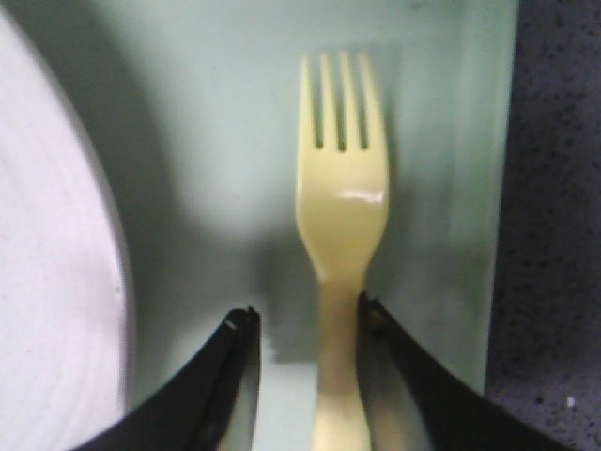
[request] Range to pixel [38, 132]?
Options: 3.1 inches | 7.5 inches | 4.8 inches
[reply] 4.8 inches
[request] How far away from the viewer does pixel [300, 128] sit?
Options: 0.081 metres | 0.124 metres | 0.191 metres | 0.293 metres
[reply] 0.124 metres
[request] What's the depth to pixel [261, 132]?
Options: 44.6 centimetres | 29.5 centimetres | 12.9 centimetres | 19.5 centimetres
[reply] 12.9 centimetres
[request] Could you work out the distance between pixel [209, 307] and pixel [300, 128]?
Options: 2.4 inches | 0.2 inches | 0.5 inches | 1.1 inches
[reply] 2.4 inches
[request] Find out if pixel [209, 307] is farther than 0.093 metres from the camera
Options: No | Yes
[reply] Yes
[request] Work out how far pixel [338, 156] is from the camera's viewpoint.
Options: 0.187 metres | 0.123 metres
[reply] 0.123 metres
